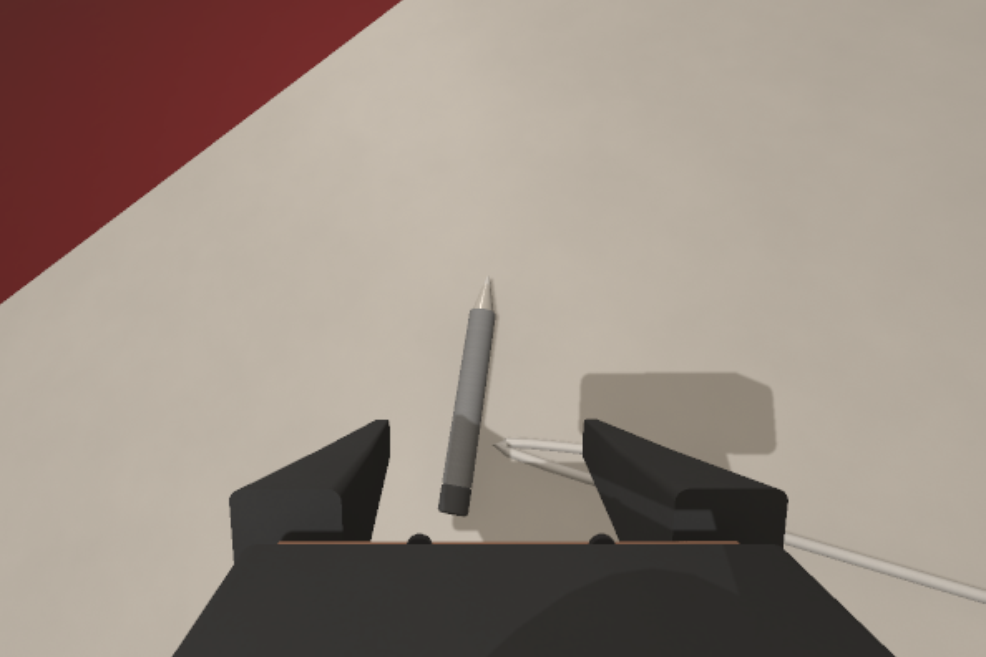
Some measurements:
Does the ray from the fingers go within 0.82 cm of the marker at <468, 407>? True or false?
False.
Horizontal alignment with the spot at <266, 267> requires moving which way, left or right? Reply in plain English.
To center on the spot at <266, 267>, the arm must translate left.
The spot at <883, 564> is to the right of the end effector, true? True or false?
True.
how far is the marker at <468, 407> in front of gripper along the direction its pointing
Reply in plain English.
The along-axis distance from the fingertips to the marker at <468, 407> works out to 7.6 cm.
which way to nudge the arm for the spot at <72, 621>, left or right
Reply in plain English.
Horizontally, the spot at <72, 621> is offset from the gripper to the left.
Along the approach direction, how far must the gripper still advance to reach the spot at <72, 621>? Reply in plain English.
Along where the gripper points, the separation between its tips and the spot at <72, 621> is 6.7 cm.
